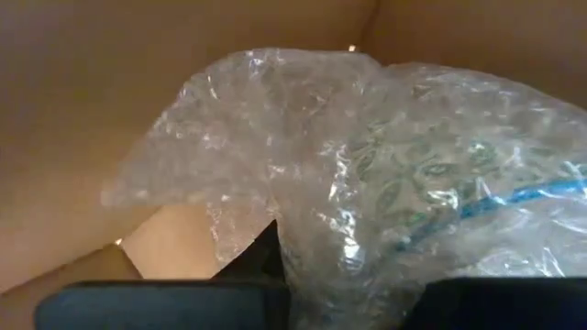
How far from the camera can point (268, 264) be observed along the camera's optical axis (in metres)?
0.062

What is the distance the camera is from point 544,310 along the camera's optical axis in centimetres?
3.5

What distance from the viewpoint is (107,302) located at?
34mm

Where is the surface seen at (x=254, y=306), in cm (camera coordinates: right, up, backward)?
(-0.4, -1.6, -3.4)

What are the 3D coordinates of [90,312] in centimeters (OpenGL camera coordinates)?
(-2.4, -1.7, -3.5)

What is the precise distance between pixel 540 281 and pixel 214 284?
0.126 ft

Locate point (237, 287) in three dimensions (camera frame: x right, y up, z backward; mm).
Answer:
(-6, -14, -34)

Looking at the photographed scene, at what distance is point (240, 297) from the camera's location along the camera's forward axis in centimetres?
3.4

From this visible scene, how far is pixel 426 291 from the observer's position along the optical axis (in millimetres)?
47

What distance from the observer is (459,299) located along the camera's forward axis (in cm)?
3.9

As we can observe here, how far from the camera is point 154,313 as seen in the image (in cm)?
3.5

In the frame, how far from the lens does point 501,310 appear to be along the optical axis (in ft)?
0.115

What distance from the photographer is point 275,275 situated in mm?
61
